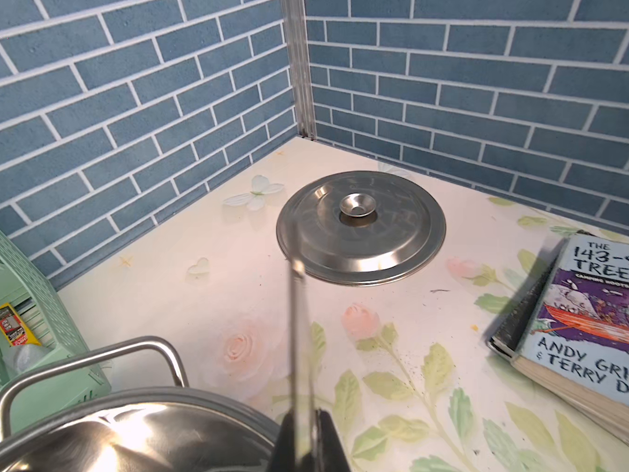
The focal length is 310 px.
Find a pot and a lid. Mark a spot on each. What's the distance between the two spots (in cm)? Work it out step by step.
Pot: at (113, 441), depth ≈ 17.9 cm
Lid: at (371, 221), depth ≈ 47.1 cm
Offset across the image ≈ 24.5 cm
Depth offset = 47.1 − 17.9 = 29.2 cm
Distance = √(offset across the image² + depth offset²) = √(24.5² + 29.2²) = 38.1 cm
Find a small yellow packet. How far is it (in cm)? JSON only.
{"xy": [13, 328], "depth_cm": 41.8}
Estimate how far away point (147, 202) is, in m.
0.560
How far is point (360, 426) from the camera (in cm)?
30.0
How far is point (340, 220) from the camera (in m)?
0.481
